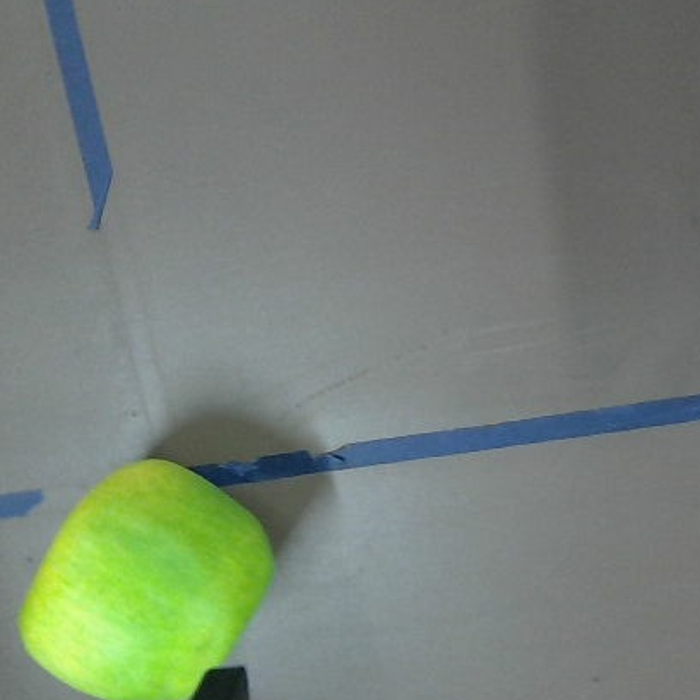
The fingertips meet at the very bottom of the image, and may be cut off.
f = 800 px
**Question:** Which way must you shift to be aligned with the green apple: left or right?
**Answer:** left

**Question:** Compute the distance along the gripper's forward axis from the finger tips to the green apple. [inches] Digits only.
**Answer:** 3.9

